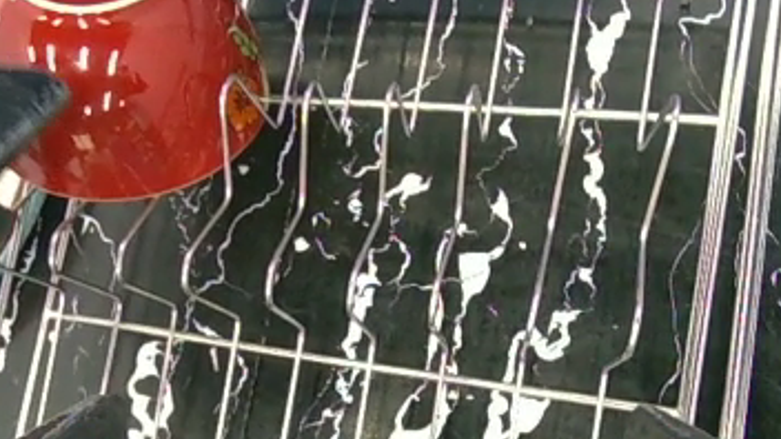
<question>Moving the red bowl seen at <107, 5> which way, right or left, would make it less off-centre in the picture?</question>
<answer>Right.</answer>
<question>With 12 o'clock as straight ahead, which is closer to the direction of the red bowl seen at <107, 5> for a viewer at the camera looking where it looks: 3 o'clock or 9 o'clock?</question>
<answer>9 o'clock.</answer>
